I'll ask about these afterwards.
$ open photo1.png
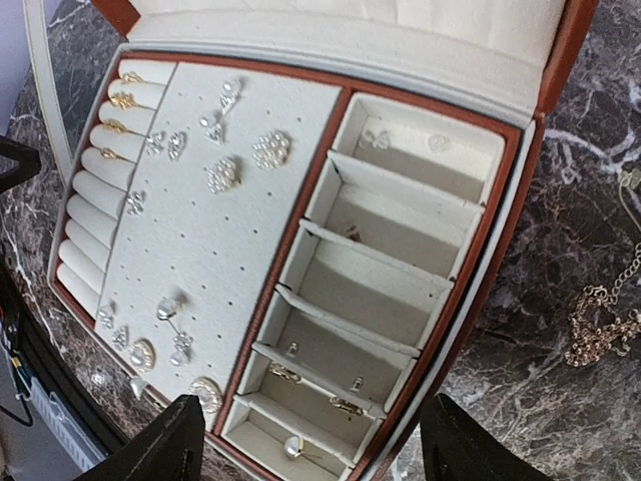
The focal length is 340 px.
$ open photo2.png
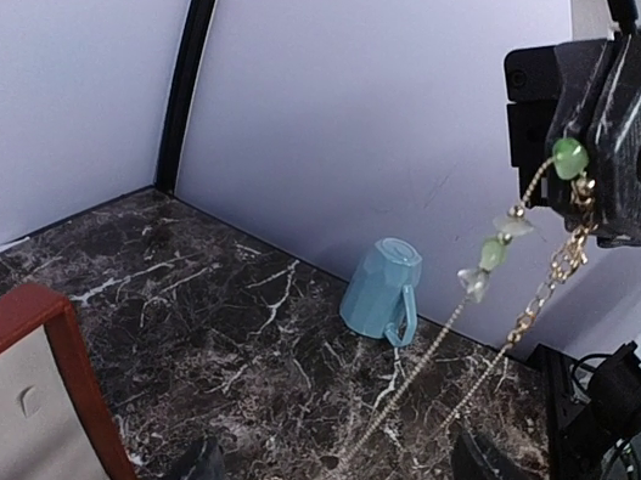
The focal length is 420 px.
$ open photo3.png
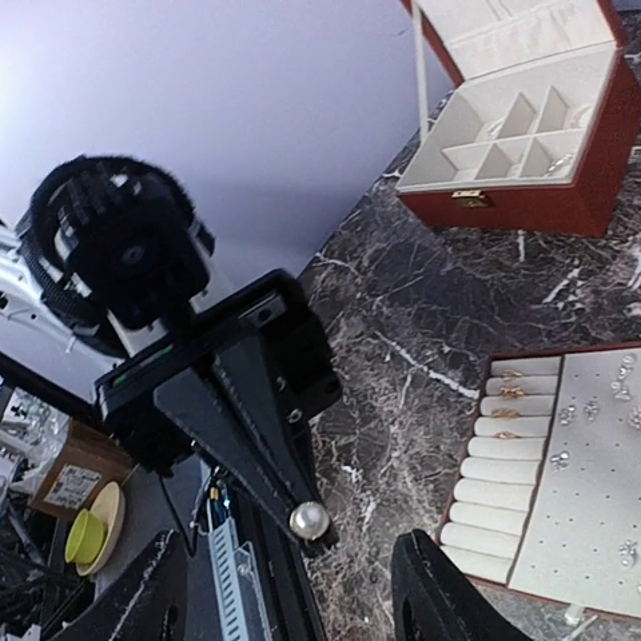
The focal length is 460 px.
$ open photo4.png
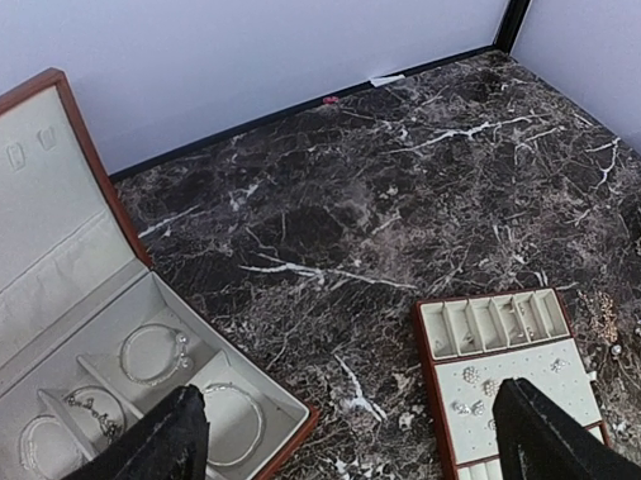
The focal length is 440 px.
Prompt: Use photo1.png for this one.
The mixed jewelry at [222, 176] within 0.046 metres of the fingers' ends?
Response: No.

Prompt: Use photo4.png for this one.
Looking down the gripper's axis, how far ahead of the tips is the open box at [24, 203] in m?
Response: The approach-axis offset between the TCP and the open box at [24, 203] is 0.143 metres.

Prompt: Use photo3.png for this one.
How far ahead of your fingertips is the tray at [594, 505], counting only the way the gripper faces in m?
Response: Along the gripper's pointing direction, the tray at [594, 505] lies ahead of the fingertips by 0.068 metres.

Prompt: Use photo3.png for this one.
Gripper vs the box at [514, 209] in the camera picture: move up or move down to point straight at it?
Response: In the wrist camera frame, the gripper points at the box at [514, 209] by going up.

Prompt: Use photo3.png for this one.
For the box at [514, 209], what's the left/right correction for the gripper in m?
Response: The left/right gap between the gripper fingers and the box at [514, 209] measures 0.193 metres to the right.

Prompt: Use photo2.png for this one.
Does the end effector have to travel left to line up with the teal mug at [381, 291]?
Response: No.

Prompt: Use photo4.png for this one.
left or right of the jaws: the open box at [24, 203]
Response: Relative to my fingers, the open box at [24, 203] is on my left.

